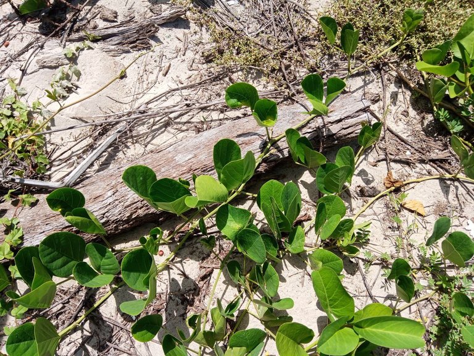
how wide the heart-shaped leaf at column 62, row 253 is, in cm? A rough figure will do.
around 6 cm
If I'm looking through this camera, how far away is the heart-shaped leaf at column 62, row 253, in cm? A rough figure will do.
around 60 cm
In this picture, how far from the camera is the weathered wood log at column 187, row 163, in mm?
around 694 mm
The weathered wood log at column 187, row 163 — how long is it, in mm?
around 540 mm
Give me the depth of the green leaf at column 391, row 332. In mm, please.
around 525 mm
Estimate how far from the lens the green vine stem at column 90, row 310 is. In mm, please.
around 643 mm
